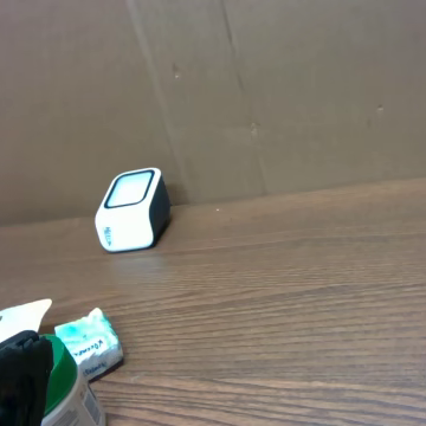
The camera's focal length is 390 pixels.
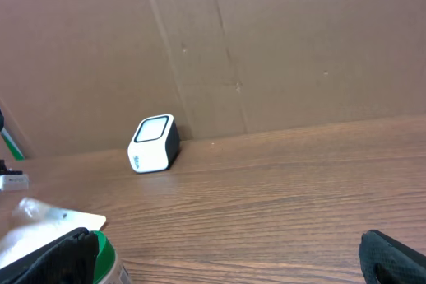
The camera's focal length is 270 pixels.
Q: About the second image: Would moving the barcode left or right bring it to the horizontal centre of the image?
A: right
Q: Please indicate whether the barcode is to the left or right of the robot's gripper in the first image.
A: left
